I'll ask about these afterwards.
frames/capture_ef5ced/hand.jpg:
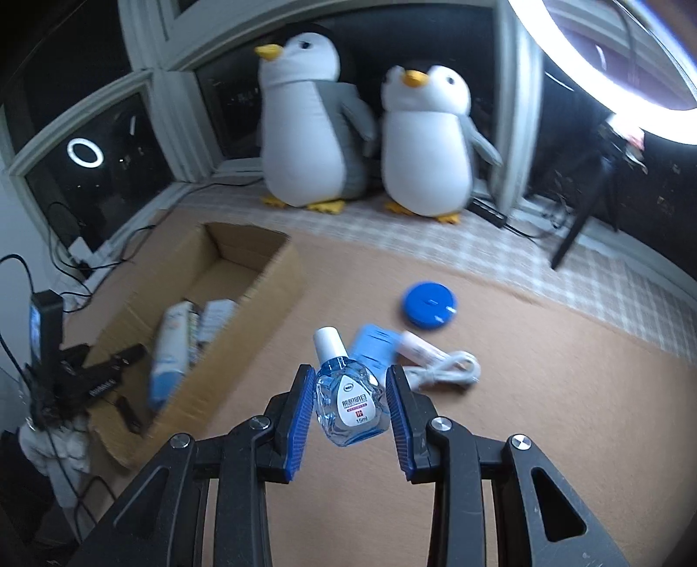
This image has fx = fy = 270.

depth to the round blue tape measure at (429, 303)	24.2 cm
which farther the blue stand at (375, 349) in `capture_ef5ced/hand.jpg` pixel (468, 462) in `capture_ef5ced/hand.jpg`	The blue stand at (375, 349) in `capture_ef5ced/hand.jpg`
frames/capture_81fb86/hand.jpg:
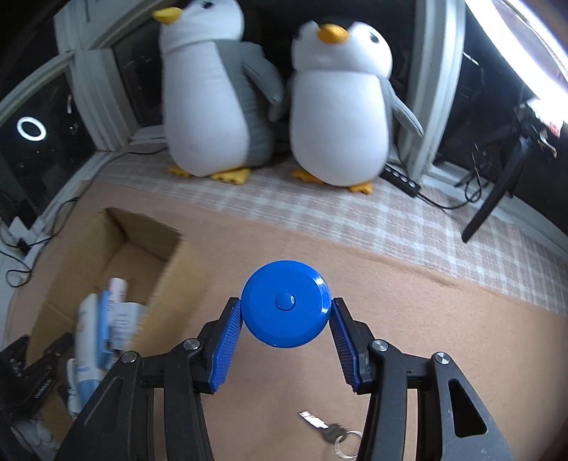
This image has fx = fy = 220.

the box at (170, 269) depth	13.6 cm
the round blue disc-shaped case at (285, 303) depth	10.8 cm
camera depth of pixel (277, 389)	14.7 cm
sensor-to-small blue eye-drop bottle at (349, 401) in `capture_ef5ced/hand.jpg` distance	10.6 cm
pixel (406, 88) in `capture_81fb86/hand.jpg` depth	20.8 cm
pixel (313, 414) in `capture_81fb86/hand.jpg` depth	13.3 cm
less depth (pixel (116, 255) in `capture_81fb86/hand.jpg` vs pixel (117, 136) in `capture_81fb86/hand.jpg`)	Pixel (116, 255) in `capture_81fb86/hand.jpg`
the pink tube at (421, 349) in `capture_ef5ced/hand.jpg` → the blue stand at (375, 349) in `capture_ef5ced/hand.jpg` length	4.1 cm
